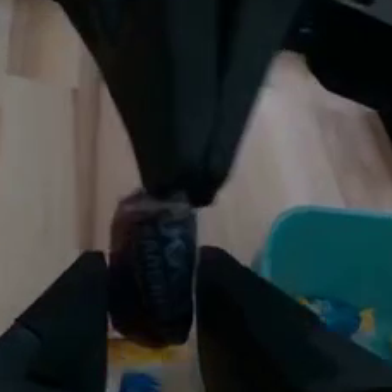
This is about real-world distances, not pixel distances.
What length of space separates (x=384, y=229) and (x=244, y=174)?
10.8cm

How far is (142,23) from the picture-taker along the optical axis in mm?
105

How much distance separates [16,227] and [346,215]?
149 millimetres

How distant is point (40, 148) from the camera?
11.76 inches

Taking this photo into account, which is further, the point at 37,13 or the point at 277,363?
the point at 37,13

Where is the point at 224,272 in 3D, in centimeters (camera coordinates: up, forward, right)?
(-1.3, 9.6, 0.4)

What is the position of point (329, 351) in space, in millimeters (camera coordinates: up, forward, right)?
(-18, 71, 15)

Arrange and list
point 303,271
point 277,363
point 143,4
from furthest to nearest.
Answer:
point 303,271 → point 143,4 → point 277,363

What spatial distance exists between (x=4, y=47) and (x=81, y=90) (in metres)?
0.06

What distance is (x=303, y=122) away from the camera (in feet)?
1.39

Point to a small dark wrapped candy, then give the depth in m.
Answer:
[152,269], 0.103 m

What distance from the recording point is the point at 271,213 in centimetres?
35.1

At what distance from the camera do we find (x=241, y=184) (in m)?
0.35

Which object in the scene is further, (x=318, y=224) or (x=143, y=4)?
(x=318, y=224)

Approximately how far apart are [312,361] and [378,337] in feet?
0.89

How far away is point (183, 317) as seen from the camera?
107 millimetres

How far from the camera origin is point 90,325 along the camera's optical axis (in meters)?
0.08

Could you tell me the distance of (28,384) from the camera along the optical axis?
0.190 feet
